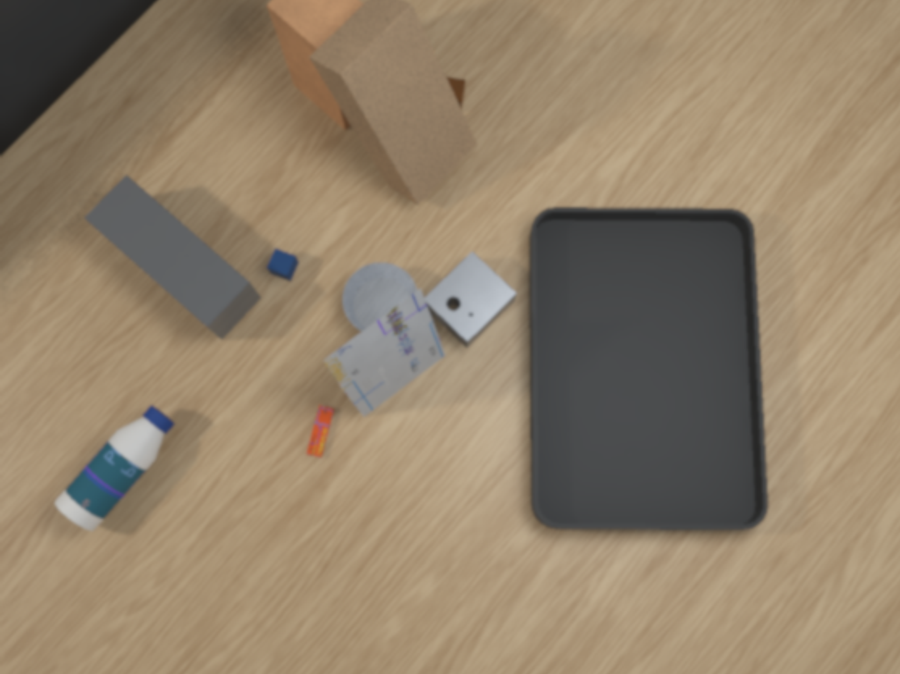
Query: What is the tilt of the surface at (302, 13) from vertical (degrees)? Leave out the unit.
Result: 90
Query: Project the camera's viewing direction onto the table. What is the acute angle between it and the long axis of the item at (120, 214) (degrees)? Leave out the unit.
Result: 48
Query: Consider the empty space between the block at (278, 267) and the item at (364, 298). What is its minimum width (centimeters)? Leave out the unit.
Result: 6.1
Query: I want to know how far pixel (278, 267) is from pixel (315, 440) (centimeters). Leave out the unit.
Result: 18.2
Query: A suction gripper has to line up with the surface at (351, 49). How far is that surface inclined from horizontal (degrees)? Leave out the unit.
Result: 27
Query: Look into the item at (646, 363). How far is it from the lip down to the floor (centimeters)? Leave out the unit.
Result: 2.5
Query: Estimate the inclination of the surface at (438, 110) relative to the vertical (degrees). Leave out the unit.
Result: 28
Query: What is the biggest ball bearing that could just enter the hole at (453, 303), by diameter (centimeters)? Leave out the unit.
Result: 1.5
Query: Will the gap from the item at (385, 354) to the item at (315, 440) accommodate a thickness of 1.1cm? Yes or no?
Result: Yes
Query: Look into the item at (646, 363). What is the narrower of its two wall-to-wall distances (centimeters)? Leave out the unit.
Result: 22.1
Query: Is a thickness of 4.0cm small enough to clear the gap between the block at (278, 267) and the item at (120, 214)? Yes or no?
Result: No
